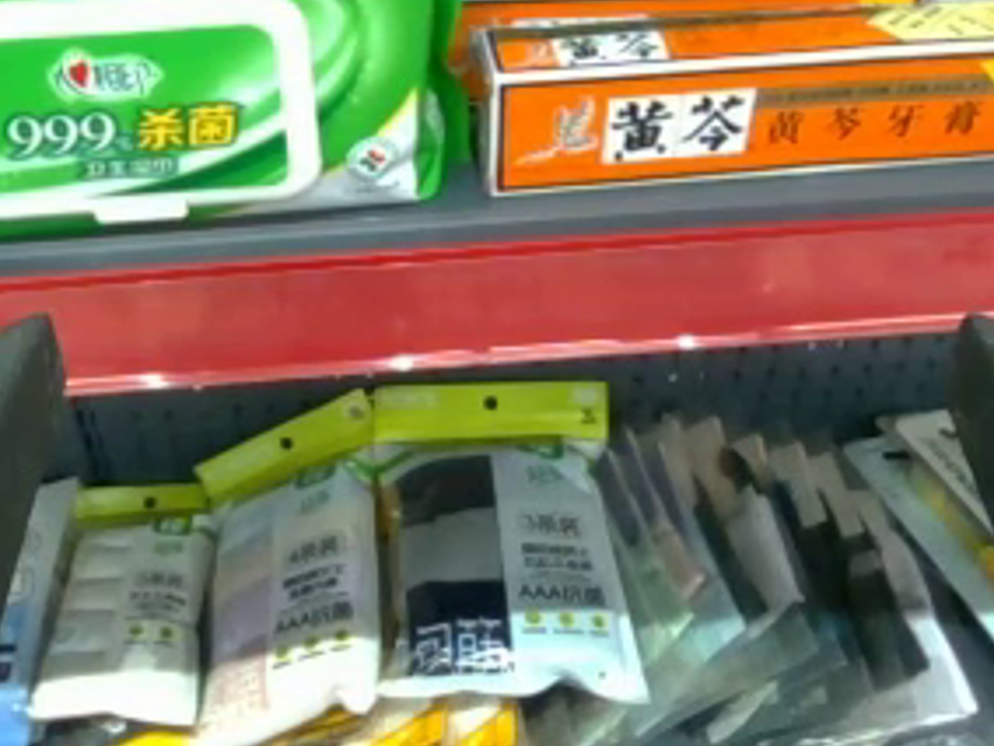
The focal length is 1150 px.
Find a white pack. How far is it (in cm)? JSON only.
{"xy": [120, 670], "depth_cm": 68.0}
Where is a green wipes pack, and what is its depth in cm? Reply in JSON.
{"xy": [113, 40], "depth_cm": 33.2}
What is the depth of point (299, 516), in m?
0.73
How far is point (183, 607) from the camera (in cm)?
70.5
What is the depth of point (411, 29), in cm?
35.2
